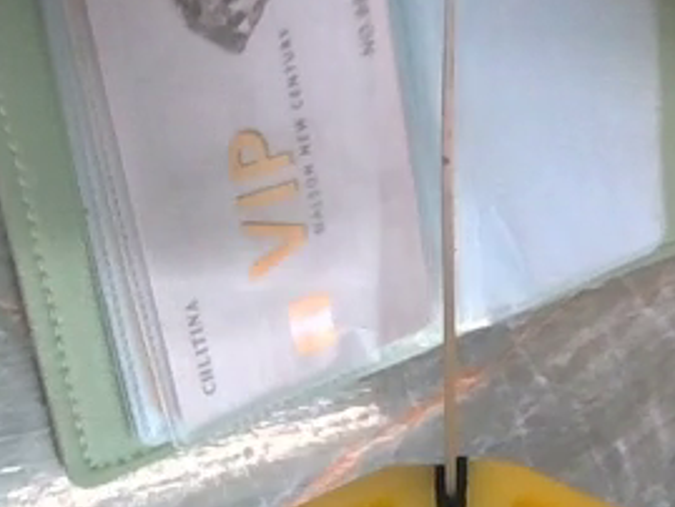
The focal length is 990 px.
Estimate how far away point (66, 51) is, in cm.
16.4
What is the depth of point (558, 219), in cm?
21.7
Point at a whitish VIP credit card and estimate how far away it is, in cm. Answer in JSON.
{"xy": [239, 21], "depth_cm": 16.9}
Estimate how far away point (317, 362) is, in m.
0.19
